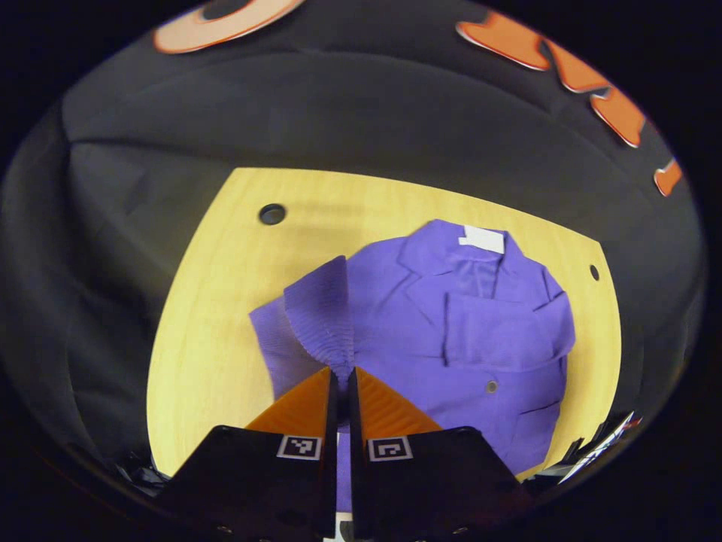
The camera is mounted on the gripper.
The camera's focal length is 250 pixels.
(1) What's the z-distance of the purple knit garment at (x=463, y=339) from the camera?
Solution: 34.9 cm, roughly.
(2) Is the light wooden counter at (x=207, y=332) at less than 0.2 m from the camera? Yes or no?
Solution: no
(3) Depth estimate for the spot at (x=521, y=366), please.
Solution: Close to 32.9 cm.
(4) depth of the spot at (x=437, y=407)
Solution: It's 29.2 cm away.
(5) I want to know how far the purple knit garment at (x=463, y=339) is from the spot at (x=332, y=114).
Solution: Around 46.8 cm, point to point.
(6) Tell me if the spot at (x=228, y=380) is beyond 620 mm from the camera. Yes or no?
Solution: no
